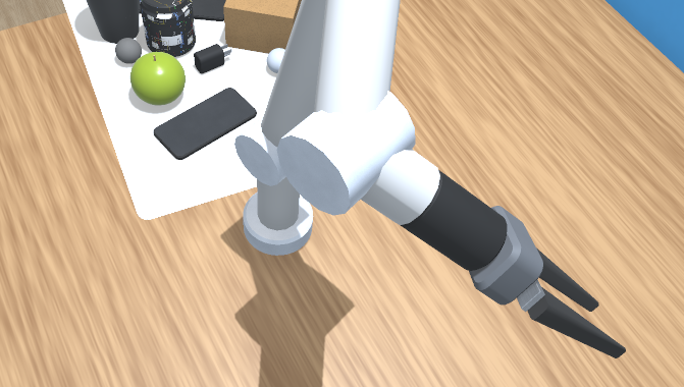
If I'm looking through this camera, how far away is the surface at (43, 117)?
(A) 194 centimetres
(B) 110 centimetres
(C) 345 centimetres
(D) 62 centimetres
B

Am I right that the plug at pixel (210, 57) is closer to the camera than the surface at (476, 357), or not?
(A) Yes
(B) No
B

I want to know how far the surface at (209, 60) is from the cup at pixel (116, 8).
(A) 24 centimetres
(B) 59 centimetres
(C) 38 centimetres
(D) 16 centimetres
D

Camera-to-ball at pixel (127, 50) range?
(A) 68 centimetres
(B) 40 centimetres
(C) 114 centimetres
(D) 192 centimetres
C

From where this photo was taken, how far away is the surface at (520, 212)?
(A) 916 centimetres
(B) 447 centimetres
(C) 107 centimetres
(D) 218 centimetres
C

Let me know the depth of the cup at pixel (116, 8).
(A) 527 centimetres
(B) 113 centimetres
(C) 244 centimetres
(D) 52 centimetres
B

